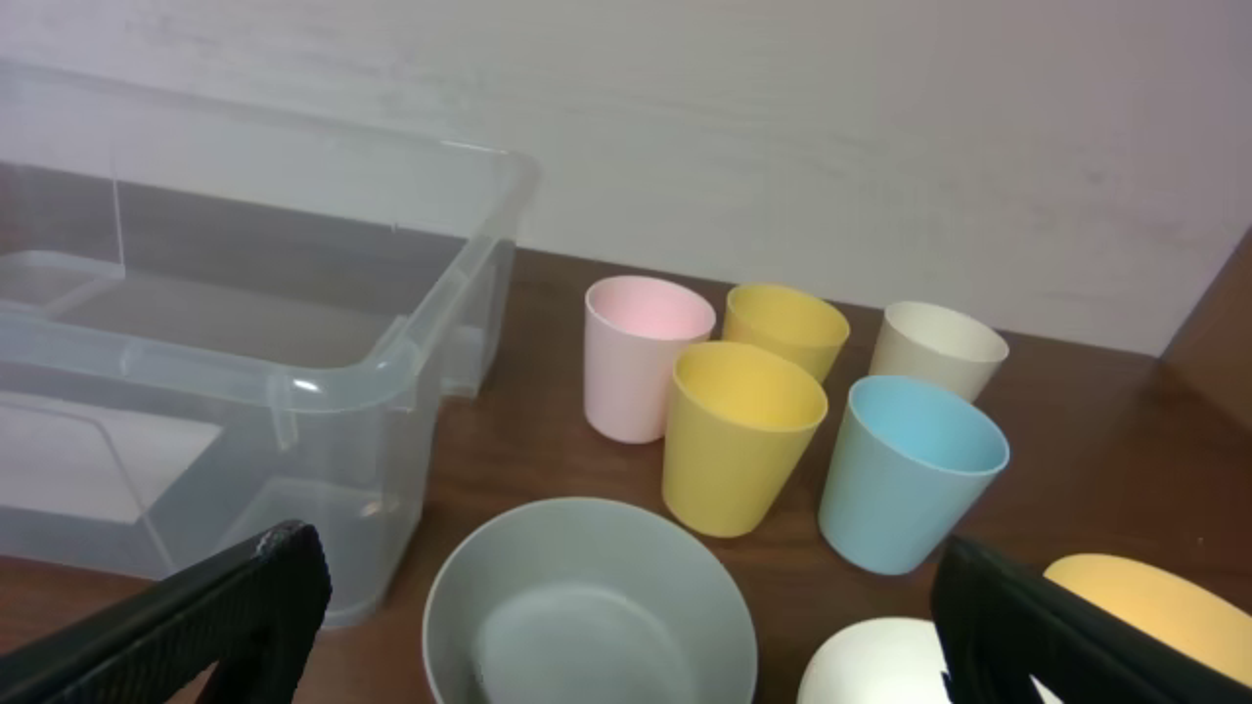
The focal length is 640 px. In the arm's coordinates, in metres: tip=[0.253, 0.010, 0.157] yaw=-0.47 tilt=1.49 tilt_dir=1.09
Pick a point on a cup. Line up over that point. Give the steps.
Cup: pixel (746, 399)
Going straight down, the gripper lands: below the picture
Offset right in the picture ≈ 0.078 m
Offset up in the picture ≈ 0.221 m
Picture right, in the arm's axes = (cos(yaw), sin(yaw)) = (cos(-0.47), sin(-0.47)) = (0.892, -0.453)
Picture up, in the arm's axes = (-sin(yaw), cos(yaw)) = (0.453, 0.892)
Move = offset right × picture right + offset up × picture up = 0.078 × (0.892, -0.453) + 0.221 × (0.453, 0.892) = (0.170, 0.162) m
New position = tip + move = (0.253, 0.010) + (0.170, 0.162) = (0.423, 0.172) m
Distance to move = √(0.170² + 0.162²) = 0.235 m
Lined up before moving (within 0.02 m)? 0.235 ≥ 0.02, so no
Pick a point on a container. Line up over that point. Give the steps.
Container: pixel (259, 253)
Going straight down, the gripper lands: below the picture
Offset right in the picture ≈ -0.244 m
Offset up in the picture ≈ 0.348 m
Picture right, in the arm's axes = (cos(yaw), sin(yaw)) = (cos(-0.47), sin(-0.47)) = (0.892, -0.453)
Picture up, in the arm's axes = (-sin(yaw), cos(yaw)) = (0.453, 0.892)
Move = offset right × picture right + offset up × picture up = -0.244 × (0.892, -0.453) + 0.348 × (0.453, 0.892) = (-0.060, 0.421) m
New position = tip + move = (0.253, 0.010) + (-0.060, 0.421) = (0.193, 0.431) m
Distance to move = √((-0.060)² + 0.421²) = 0.425 m
Lined up before moving (within 0.02 m)? 0.425 ≥ 0.02, so no
